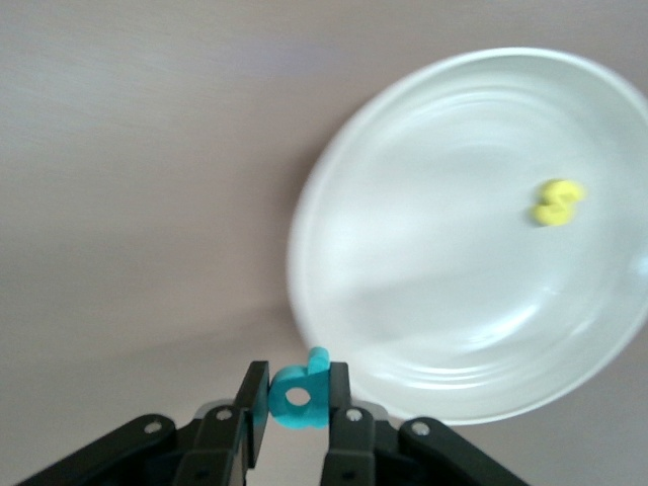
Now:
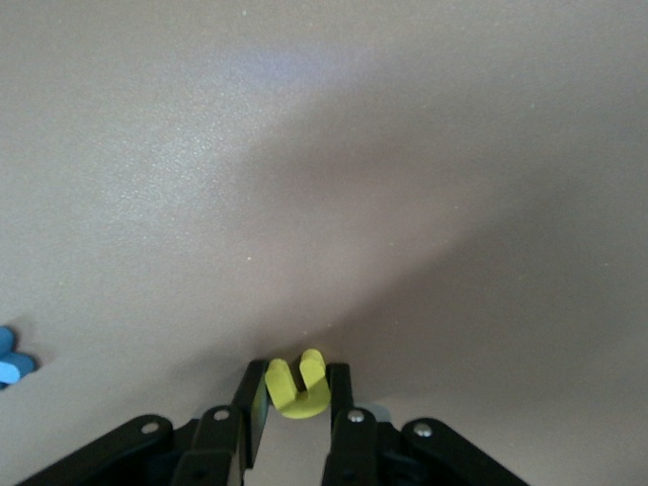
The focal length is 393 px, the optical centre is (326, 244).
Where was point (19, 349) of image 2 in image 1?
out of view
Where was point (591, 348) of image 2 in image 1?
[63, 306]
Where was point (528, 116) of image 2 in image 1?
[9, 126]
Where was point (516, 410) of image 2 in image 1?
[6, 337]
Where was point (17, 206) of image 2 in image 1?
out of view
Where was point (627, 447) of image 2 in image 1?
[92, 381]
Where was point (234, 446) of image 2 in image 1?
on the gripper
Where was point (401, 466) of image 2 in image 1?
on the gripper
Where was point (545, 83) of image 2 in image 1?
[23, 106]
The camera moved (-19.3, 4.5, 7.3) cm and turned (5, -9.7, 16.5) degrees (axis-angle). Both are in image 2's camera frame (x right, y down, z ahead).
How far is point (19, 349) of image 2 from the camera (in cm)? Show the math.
Match in image 1: out of view, so can't triangulate
Depth by eye ≈ 15.6 cm
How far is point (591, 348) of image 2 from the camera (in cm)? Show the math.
Match in image 1: (63, 306)
Lens distortion: small
Without the rotation = (63, 306) rotated by (-5, 9.7, -16.5) degrees = (175, 393)
Shift in x = 175 - 591 = -416 px
Pixels from centre = 175 - 326 = -151 px
Depth = (focal length * move right - pixels from centre * move ahead) / shift = (393 * (-19.3) - (-151) * 7.3) / (-416) = (-7584.9 - (-1102.3)) / (-416) = -6482.6 / (-416) = 15.6 cm
